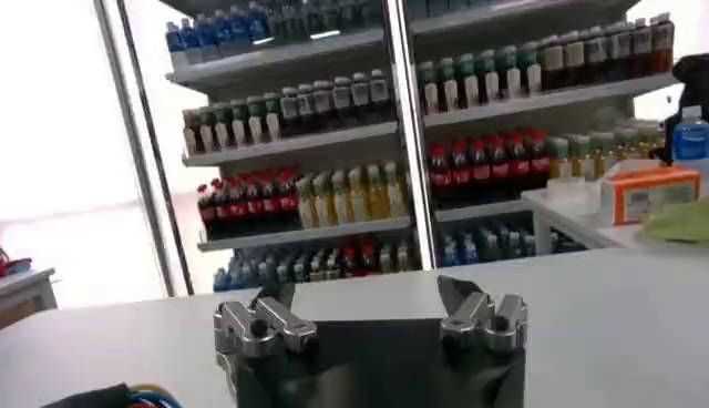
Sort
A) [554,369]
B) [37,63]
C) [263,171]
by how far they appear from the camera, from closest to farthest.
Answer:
[554,369], [263,171], [37,63]

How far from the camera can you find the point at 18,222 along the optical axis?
2.41 meters

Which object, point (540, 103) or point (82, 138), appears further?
point (82, 138)

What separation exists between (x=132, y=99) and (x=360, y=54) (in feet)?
4.82

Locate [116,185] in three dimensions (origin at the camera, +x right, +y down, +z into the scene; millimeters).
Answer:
(-1505, -157, 2264)

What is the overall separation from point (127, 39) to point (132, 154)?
1.00 metres

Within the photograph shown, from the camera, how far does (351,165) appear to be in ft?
5.69

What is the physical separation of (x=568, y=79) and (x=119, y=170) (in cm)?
243.4

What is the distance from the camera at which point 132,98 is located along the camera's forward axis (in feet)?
7.00

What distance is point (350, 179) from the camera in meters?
1.43

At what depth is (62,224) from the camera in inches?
93.19

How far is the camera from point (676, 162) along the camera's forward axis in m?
0.82

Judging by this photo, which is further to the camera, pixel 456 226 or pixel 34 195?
pixel 34 195

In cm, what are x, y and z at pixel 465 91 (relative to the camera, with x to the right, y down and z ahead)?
(39.2, -43.5, 133.6)

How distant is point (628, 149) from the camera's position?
50.16 inches

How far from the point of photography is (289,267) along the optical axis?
1.55 meters

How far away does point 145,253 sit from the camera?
7.621ft

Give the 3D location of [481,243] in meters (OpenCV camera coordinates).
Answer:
(0.472, 0.124, 1.409)

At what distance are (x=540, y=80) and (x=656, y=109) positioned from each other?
0.62 m

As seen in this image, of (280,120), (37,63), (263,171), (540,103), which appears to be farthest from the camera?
(37,63)

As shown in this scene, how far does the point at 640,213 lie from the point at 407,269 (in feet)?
2.72

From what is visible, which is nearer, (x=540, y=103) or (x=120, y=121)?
(x=540, y=103)

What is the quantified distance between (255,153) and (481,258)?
957 mm
